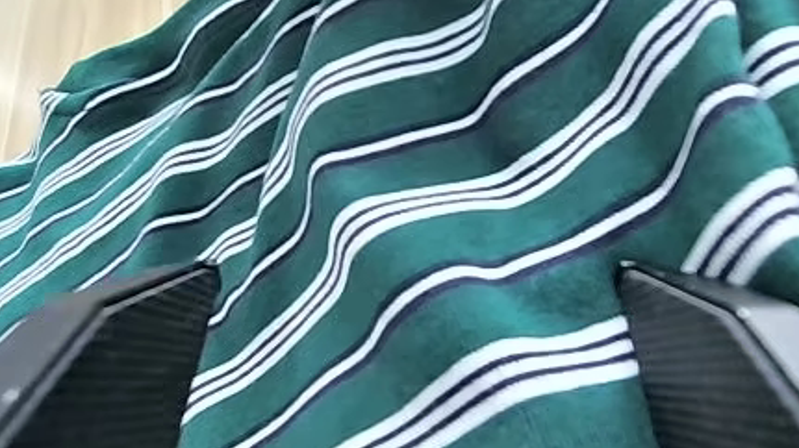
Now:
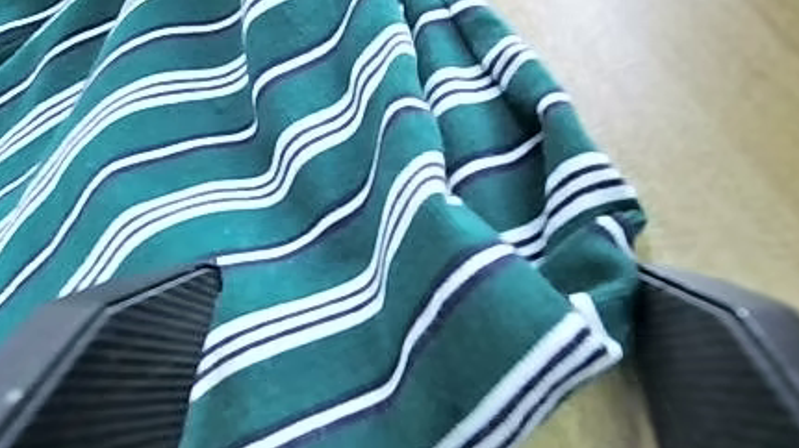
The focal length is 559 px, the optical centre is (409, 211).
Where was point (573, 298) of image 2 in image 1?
out of view
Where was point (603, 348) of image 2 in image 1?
out of view
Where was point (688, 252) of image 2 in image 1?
out of view
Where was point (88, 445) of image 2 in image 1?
on the gripper
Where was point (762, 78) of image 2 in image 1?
out of view
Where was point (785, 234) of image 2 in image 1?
out of view
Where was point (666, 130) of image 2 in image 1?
out of view
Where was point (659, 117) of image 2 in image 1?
out of view
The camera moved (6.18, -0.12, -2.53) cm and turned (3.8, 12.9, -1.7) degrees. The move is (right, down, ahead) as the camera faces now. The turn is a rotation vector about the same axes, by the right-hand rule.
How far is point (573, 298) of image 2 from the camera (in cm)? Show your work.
In image 1: out of view, so can't triangulate
Depth by eye ≈ 8.0 cm
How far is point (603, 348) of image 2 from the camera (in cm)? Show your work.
In image 1: out of view, so can't triangulate
Depth by eye ≈ 7.5 cm
